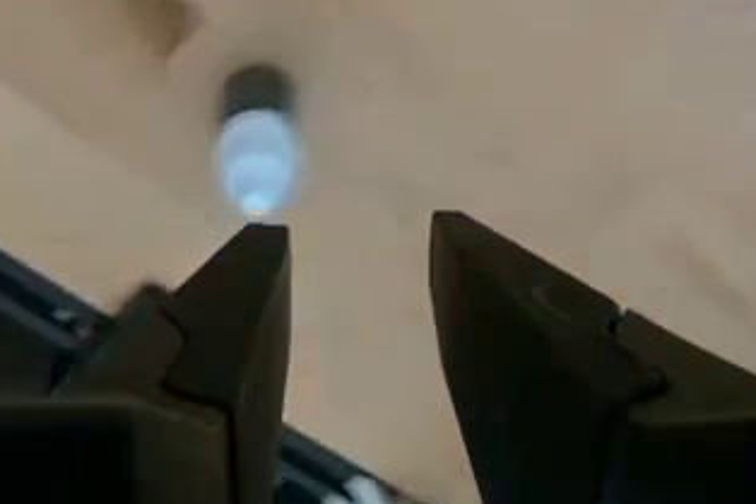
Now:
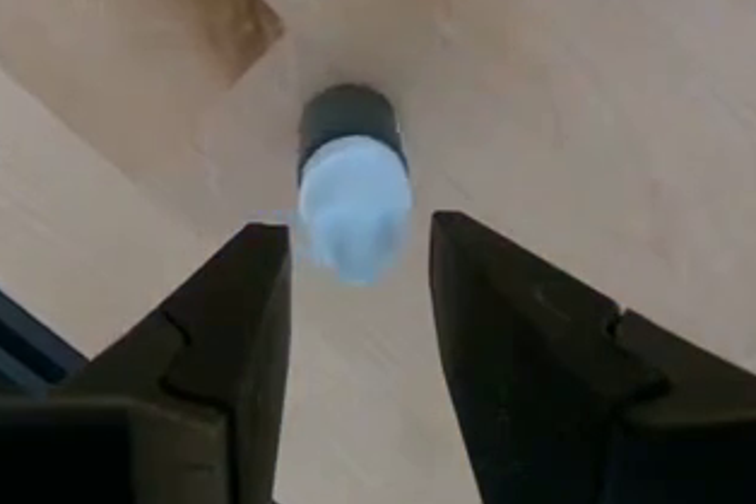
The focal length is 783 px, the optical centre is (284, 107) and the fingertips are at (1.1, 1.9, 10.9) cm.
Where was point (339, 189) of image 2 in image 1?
[251, 147]
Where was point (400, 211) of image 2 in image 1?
[298, 161]
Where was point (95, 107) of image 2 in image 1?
[56, 90]
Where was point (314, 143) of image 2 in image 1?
[231, 111]
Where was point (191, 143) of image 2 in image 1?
[136, 112]
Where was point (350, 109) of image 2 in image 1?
[260, 88]
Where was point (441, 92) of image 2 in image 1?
[330, 63]
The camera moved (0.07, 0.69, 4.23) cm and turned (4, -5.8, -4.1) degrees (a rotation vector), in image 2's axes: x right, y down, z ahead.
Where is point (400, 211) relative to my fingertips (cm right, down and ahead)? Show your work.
Match in image 1: (298, 161)
Lens distortion: small
Corrected for the turn = (298, 161) rotated by (-4, 5.8, 4.1) degrees = (372, 221)
Shift in x = 372 - 400 = -28 px
Pixels from centre = 372 - 284 = 88 px
Depth = (focal length · move right - pixels from centre · move ahead) / shift = (783 · 0.07 - 88 · 4.23) / (-28) = (54.81 - 372.24) / (-28) = -317.43 / (-28) = 11.3 cm
Right of the camera = (x - centre x) · depth / focal length = (400 - 284) · 11.3 / 783 = 1.7 cm
Down from the camera = (y - centre y) · depth / focal length = (211 - 107) · 11.3 / 783 = 1.5 cm
Offset = (right, down, depth) - fingertips = (1.7, 1.5, 11.3) - (1.1, 1.9, 10.9) = (0.6, -0.4, 0.4) cm
If I closed now, would that point be between the fingertips? yes
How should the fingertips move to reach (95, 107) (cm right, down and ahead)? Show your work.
Match in image 1: (56, 90)
Lens distortion: small
Corrected for the turn = (56, 90) rotated by (-4, 5.8, 4.1) degrees = (140, 131)
Shift in x = 140 - 95 = 45 px
Pixels from centre = 140 - 284 = -144 px
Depth = (focal length · move right - pixels from centre · move ahead) / shift = (783 · 0.07 - (-144) · 4.23) / 45 = (54.81 - (-609.12)) / 45 = 663.93 / 45 = 14.8 cm
Right of the camera = (x - centre x) · depth / focal length = (95 - 284) · 14.8 / 783 = -3.6 cm
Down from the camera = (y - centre y) · depth / focal length = (107 - 107) · 14.8 / 783 = 0.0 cm
Offset = (right, down, depth) - fingertips = (-3.6, 0.0, 14.8) - (1.1, 1.9, 10.9) = (-4.7, -1.9, 3.9) cm
If I closed now, would that point be between the fingertips? no
